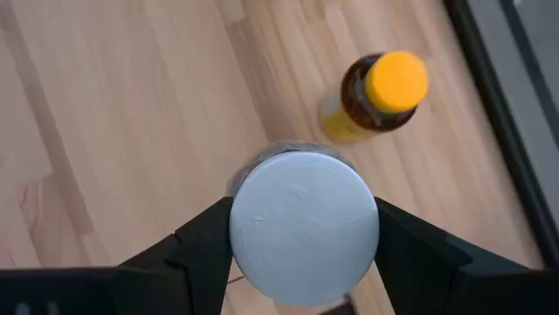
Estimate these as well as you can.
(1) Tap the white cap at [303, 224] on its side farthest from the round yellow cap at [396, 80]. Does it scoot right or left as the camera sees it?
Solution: Right.
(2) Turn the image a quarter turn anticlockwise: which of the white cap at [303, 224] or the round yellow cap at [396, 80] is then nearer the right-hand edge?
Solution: The white cap.
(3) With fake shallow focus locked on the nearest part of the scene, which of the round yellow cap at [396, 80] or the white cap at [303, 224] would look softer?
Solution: The round yellow cap.
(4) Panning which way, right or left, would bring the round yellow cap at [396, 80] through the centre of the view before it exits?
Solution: Right.
